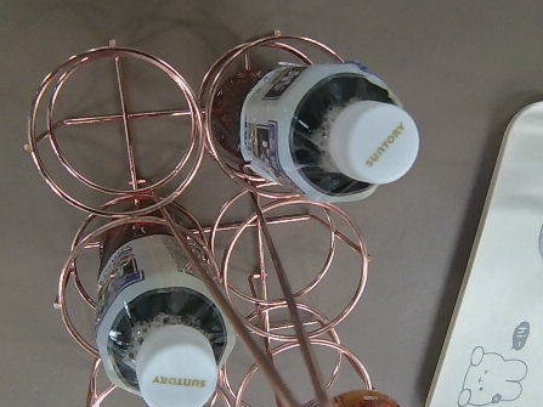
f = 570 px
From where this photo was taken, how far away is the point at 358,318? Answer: 47.0cm
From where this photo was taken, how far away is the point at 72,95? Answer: 38.3cm
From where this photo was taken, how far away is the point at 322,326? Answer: 46.3cm
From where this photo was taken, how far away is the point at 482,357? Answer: 50.5cm
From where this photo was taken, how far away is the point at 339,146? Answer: 23.7cm
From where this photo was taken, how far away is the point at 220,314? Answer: 27.9cm
